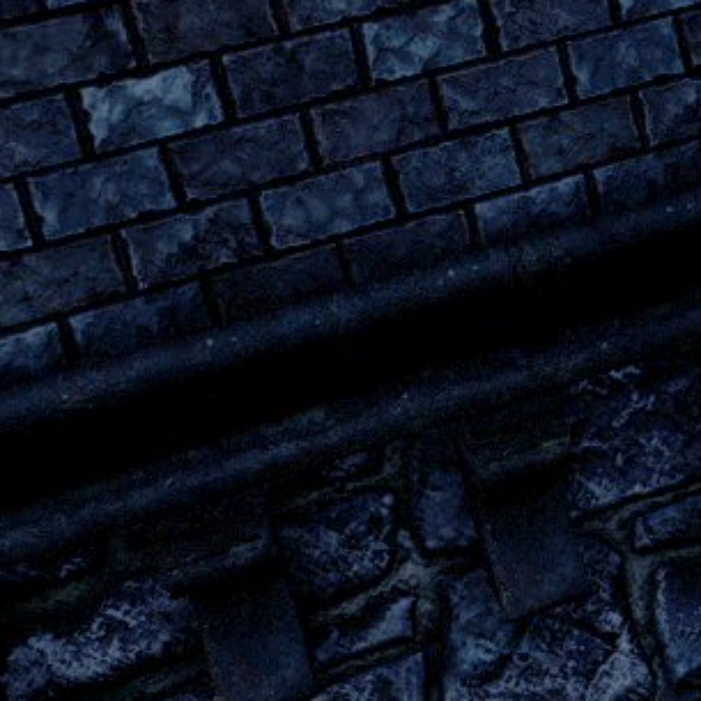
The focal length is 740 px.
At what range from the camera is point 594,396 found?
9.13ft

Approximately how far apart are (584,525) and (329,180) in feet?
5.69

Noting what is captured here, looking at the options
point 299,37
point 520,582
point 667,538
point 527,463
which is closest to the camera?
point 299,37

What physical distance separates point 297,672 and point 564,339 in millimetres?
1418

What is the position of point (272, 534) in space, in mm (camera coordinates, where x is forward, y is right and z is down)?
(2578, -246, 567)

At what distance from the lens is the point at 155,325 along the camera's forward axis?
2.02 m

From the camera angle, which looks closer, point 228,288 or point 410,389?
point 228,288

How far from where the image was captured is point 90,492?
222 centimetres

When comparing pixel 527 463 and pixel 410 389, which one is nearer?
pixel 410 389

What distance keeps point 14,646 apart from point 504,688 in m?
1.75

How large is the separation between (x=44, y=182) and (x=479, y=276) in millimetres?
1176

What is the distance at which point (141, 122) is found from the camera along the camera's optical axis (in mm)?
1876

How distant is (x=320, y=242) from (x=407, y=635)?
5.35 feet

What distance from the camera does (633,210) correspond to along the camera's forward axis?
6.75 ft

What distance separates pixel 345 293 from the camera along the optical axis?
6.64 feet

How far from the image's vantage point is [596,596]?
299 cm

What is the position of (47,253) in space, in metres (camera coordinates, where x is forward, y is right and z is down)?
(1.94, -0.78, -0.27)

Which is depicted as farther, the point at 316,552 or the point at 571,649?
the point at 571,649

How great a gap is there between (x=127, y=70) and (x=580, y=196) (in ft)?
4.27

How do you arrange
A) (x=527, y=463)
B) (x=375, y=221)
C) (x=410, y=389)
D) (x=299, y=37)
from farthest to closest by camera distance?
(x=527, y=463), (x=410, y=389), (x=375, y=221), (x=299, y=37)

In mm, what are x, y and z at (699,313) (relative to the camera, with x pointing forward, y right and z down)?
(2280, 1105, -129)

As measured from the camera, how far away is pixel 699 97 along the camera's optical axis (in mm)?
2028

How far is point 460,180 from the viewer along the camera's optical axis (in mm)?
2011
